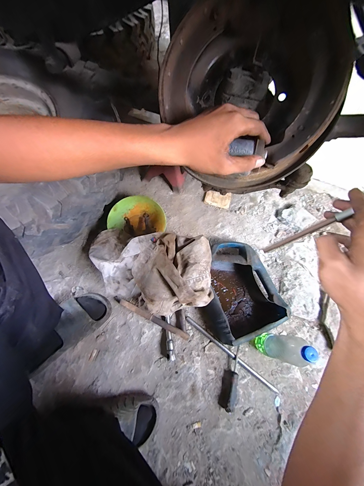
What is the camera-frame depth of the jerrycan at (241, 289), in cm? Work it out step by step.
Opposite edges: (211, 244), (263, 333)
True span parallel to the image plane ≈ 34.2 cm
Span in pixels = √((263 − 211)² + (333 − 244)²) = 103 px
Focal length ≈ 200 px
Distance = focal length × true span / span in pixels = 200 × 34.2 / 103 = 66.4 cm
